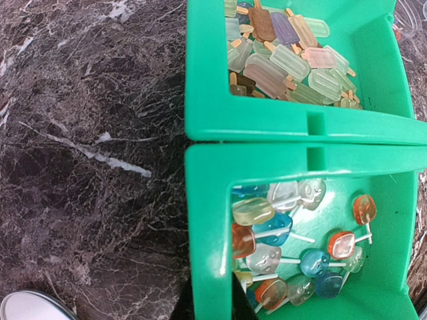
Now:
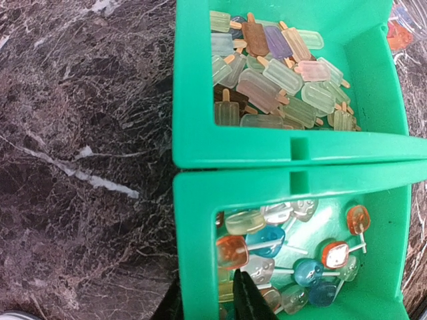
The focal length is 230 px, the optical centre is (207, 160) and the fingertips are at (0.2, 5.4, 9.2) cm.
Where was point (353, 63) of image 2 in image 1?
[359, 52]
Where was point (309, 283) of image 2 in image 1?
[315, 273]
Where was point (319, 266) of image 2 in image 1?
[325, 256]
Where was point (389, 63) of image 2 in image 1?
[396, 53]
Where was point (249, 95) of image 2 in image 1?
[256, 80]
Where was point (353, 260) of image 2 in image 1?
[359, 250]
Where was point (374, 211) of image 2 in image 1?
[380, 200]
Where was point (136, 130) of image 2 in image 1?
[150, 118]
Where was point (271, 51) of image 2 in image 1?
[277, 36]
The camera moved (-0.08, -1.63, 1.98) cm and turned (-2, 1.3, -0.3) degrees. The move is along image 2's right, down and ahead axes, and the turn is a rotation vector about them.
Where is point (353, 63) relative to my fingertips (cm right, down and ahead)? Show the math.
Same point in image 1: (359, 52)
Lens distortion: too large to triangulate
Depth by eye ≈ 15.6 cm
Right of the camera ≈ 12.4 cm
Down from the camera ≈ -8.4 cm
From the fingertips = (right, down, depth) - fingertips = (12.4, -8.4, 15.6) - (0.2, 5.4, 9.2) = (12.2, -13.8, 6.4) cm
Between the fingers? no
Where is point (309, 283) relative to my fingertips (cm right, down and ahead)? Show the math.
Same point in image 1: (315, 273)
Lens distortion: too large to triangulate
Depth by eye ≈ 13.9 cm
Right of the camera ≈ 7.3 cm
Down from the camera ≈ 8.9 cm
From the fingertips = (right, down, depth) - fingertips = (7.3, 8.9, 13.9) - (0.2, 5.4, 9.2) = (7.1, 3.5, 4.7) cm
Between the fingers? no
